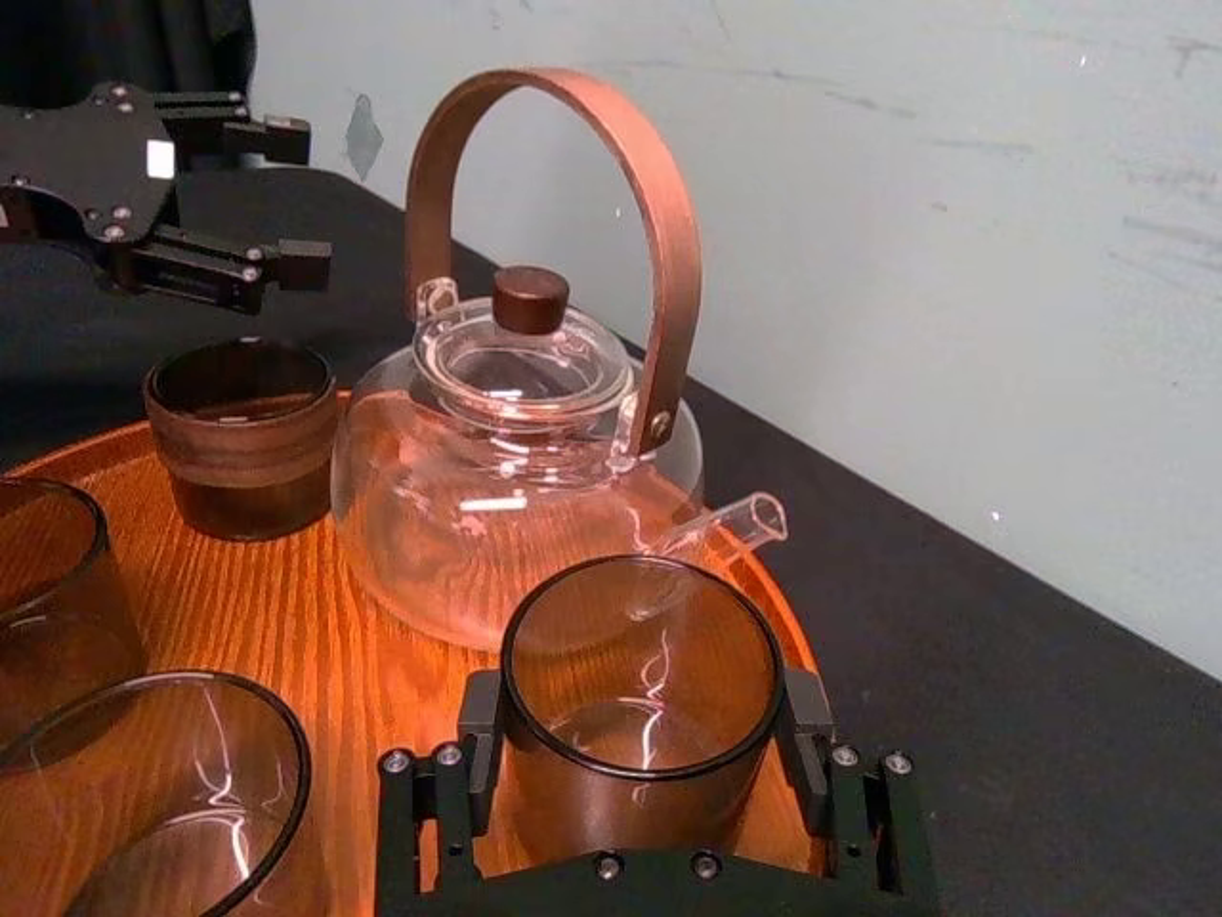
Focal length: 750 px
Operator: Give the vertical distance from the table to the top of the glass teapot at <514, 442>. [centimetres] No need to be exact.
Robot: About 18 centimetres
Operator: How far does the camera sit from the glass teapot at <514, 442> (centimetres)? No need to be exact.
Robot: About 25 centimetres
